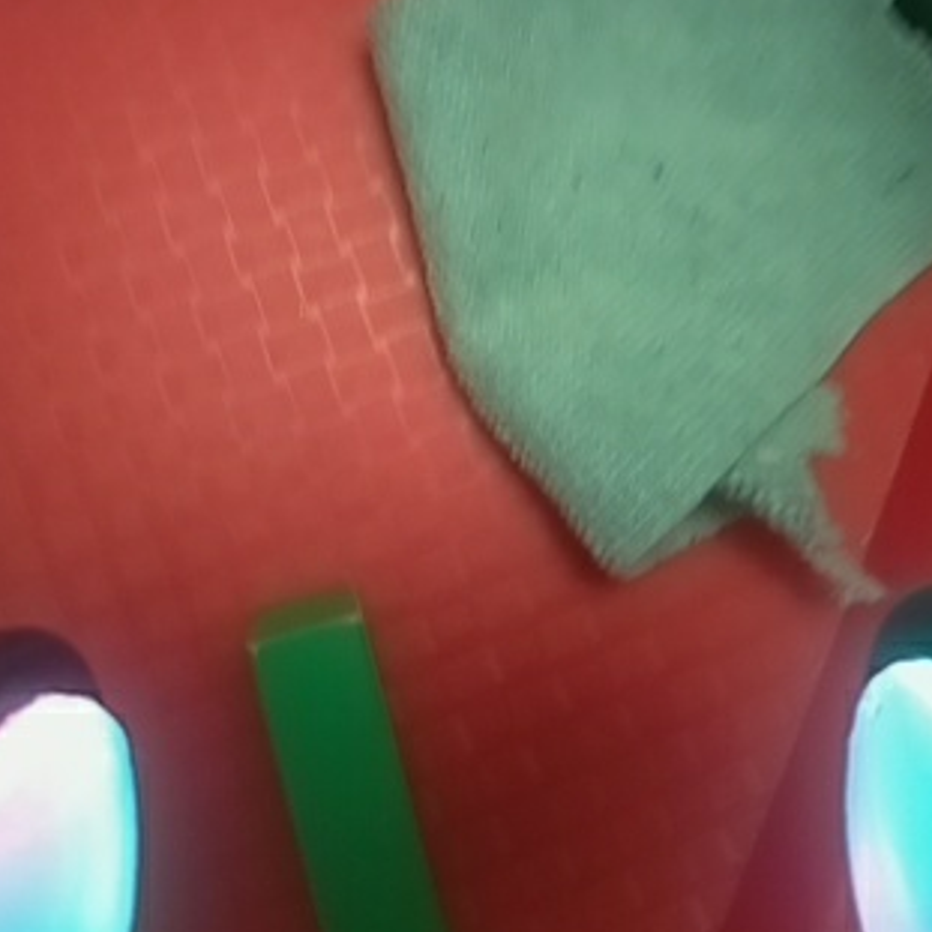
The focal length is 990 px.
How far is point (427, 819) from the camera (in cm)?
14.8
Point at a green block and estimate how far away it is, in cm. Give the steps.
Pixel: (355, 816)
Edge pixels: (293, 835), (412, 804)
Size in pixels = √((412 − 293)² + (835 − 804)²) = 123 px
Actual size ≈ 1.5 cm
Depth = focal length × actual size ÷ size in pixels = 990 × 1.5 ÷ 123 = 12.1 cm
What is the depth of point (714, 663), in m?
0.16
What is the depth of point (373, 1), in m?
0.16
